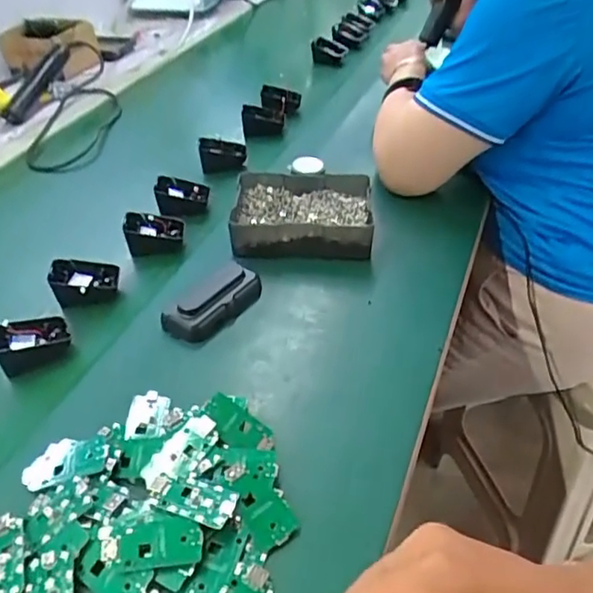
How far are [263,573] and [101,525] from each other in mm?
116

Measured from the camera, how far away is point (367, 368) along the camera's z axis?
0.537 meters

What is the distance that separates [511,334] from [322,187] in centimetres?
32.2

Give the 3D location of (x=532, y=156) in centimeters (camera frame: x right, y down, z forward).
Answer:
(28.5, -16.9, 69.6)

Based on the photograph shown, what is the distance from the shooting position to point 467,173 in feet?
2.415

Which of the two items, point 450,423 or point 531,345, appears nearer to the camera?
point 531,345

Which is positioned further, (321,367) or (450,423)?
(450,423)

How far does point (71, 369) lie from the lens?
1.838 feet

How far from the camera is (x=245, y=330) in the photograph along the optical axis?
57.1 centimetres

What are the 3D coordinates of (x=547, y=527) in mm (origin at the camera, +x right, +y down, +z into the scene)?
(405, 373, 932)

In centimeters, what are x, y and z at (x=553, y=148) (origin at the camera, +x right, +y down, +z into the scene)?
(30.0, -17.3, 67.6)

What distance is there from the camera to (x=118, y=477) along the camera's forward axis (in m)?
0.438

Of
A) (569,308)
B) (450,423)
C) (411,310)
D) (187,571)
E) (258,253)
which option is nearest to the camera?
(187,571)

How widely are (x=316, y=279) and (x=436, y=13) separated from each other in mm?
509

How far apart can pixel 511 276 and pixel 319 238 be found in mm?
281

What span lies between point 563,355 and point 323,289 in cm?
36.2

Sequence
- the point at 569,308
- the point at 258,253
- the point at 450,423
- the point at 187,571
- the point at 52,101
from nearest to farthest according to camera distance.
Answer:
the point at 187,571
the point at 258,253
the point at 569,308
the point at 52,101
the point at 450,423

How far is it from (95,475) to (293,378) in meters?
0.184

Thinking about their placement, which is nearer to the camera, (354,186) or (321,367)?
(321,367)

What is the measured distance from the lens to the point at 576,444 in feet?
2.654

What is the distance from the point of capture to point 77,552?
387 millimetres

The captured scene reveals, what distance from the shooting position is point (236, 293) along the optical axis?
1.921 feet

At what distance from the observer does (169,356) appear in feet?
1.805
